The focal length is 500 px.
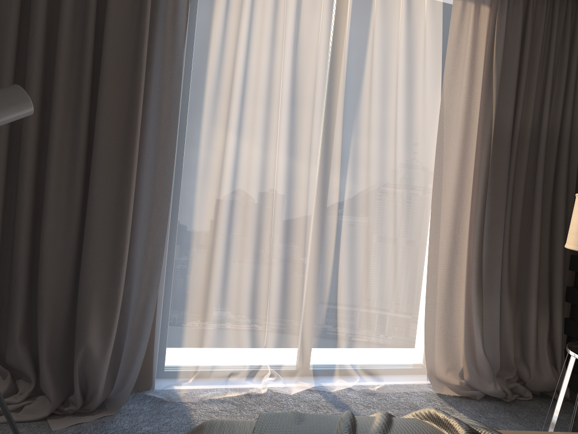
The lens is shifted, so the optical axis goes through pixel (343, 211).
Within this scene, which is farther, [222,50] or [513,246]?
[513,246]

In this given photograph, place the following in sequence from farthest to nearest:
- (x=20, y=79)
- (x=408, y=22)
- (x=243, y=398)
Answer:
(x=408, y=22) → (x=243, y=398) → (x=20, y=79)

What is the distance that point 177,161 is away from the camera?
2495 mm

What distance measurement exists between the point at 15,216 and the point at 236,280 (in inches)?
41.0

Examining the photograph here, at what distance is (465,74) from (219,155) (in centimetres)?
152

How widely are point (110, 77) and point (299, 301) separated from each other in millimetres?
1442

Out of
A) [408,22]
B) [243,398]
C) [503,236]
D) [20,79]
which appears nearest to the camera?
[20,79]

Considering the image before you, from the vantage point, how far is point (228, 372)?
270 cm

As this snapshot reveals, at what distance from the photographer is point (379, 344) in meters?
2.95

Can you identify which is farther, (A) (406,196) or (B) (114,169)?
(A) (406,196)

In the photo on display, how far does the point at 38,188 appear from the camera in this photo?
7.47ft

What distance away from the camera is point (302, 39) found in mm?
2609

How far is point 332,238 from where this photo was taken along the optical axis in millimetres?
2733

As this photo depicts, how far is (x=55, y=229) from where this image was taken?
7.32ft

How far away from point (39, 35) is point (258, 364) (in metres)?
1.89

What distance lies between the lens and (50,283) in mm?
2208

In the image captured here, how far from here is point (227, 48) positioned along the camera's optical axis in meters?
2.49

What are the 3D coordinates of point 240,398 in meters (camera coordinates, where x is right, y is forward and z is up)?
(-0.55, 2.62, -0.98)

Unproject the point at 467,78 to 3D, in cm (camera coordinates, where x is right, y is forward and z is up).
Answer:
(74, 296, 79)

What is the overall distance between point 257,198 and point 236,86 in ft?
1.95

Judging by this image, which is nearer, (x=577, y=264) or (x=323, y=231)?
(x=323, y=231)

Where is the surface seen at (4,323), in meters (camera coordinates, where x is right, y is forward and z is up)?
(-1.53, 2.25, -0.50)

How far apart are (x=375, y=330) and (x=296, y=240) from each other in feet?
2.48
